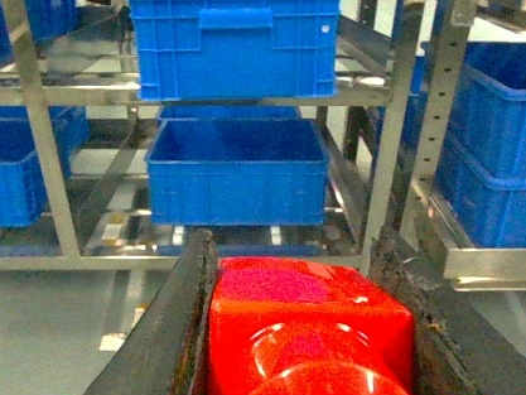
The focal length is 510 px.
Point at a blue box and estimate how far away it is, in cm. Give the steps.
Pixel: (230, 172)
Edges: (149, 172), (326, 172)
Span in pixels = 326 - 149 = 177 px
Physical span: about 39.9 cm
Depth = focal length * physical span / span in pixels = 510 * 39.9 / 177 = 115.0 cm
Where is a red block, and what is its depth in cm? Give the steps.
Pixel: (310, 345)
Edges: (210, 341), (413, 341)
Span in pixels = 413 - 210 = 203 px
Physical span: about 2.8 cm
Depth = focal length * physical span / span in pixels = 510 * 2.8 / 203 = 7.0 cm
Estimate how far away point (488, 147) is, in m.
0.957
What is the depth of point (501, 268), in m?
1.017
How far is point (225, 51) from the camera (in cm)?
76.3
